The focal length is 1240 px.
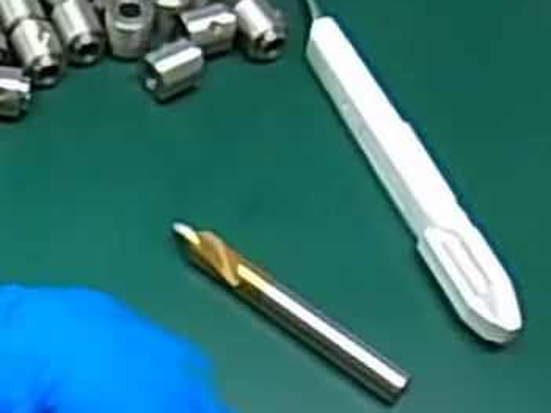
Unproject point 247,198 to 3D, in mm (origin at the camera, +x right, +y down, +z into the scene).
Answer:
(-9, -2, 396)

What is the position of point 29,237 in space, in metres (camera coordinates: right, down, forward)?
(-0.075, 0.009, 0.373)

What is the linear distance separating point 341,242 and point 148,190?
0.203 feet

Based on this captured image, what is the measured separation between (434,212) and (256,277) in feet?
0.187

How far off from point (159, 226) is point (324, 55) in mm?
84

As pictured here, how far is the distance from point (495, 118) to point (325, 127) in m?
0.262

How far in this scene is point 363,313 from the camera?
38.0cm

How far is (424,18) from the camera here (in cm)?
66.4

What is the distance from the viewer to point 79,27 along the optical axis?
0.411 m

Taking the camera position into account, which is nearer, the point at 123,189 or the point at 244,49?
the point at 123,189

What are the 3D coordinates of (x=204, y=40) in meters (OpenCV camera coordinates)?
(-0.024, -0.055, 0.417)

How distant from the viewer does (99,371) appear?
189 millimetres

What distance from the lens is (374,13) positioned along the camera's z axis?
0.666 meters

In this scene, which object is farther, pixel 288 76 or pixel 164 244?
pixel 288 76

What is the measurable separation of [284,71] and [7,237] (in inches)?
4.50

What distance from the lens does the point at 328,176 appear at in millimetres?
406

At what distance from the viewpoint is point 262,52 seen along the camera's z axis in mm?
426

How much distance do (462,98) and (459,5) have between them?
1.83 inches

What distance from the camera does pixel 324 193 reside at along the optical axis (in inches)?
15.85

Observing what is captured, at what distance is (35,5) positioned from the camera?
412 mm
